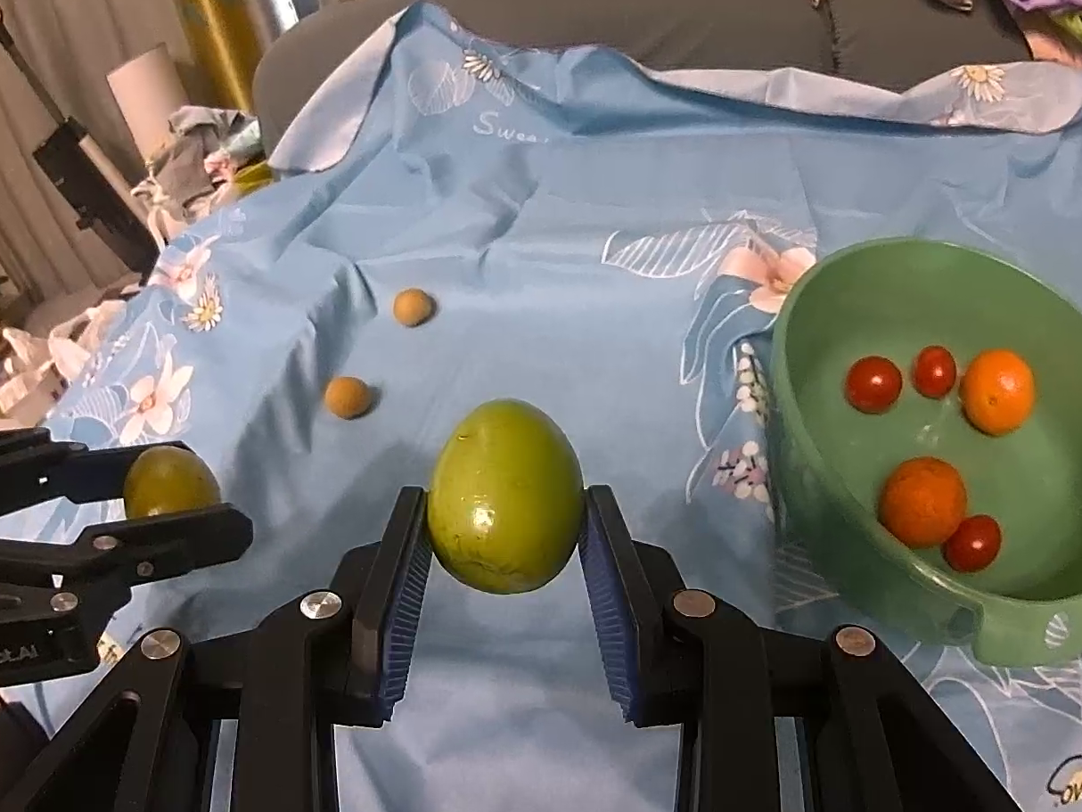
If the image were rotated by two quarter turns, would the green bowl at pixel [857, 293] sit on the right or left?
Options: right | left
left
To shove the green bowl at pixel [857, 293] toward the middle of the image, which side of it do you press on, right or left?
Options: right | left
right
